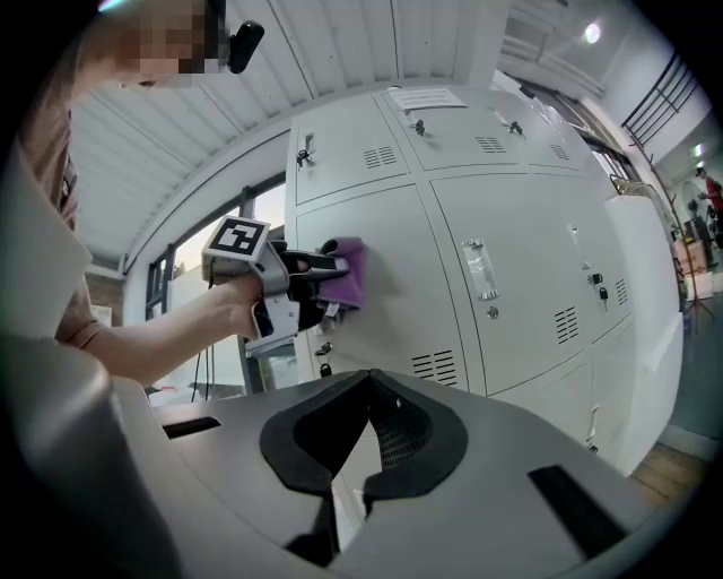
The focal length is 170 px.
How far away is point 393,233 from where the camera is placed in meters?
0.29

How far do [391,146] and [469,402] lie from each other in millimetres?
469

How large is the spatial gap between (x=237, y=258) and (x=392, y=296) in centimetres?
22.2

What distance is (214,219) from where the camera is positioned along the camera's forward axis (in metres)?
1.43

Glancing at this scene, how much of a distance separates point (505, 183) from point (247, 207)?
1840mm

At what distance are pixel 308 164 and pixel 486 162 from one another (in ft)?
1.39

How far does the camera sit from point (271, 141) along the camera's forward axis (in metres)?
1.04

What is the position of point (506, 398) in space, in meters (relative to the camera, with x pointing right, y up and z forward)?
(0.241, -0.191, 0.216)

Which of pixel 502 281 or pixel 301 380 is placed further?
pixel 301 380

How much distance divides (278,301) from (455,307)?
10.08 inches

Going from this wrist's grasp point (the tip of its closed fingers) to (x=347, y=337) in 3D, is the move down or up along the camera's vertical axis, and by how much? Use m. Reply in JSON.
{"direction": "down", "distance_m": 0.029}

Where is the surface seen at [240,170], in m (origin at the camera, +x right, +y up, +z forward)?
(-1.176, 1.092, 1.161)

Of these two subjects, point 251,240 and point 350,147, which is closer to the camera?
point 251,240

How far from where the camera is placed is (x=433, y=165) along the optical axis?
0.30 metres

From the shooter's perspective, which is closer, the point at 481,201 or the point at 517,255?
the point at 517,255

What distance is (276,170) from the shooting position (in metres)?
1.28

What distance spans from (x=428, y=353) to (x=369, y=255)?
0.19 metres

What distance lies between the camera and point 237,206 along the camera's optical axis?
139.0 centimetres

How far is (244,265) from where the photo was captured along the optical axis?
0.16m

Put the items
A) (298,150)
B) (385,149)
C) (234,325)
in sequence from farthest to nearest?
(298,150) > (385,149) > (234,325)

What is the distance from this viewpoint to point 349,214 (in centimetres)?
31.6

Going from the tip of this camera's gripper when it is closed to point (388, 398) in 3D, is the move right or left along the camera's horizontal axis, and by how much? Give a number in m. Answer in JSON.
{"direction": "right", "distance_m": 0.018}

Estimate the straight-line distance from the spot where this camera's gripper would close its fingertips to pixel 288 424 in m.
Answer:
0.06

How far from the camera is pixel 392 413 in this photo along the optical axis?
78mm

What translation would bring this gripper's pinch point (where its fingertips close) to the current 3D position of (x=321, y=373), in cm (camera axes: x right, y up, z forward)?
(-6.5, -7.8, 13.6)

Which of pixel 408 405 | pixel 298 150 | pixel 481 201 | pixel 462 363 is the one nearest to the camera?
pixel 408 405

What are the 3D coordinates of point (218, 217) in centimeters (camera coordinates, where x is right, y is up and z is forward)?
(-162.3, 77.3, 142.4)
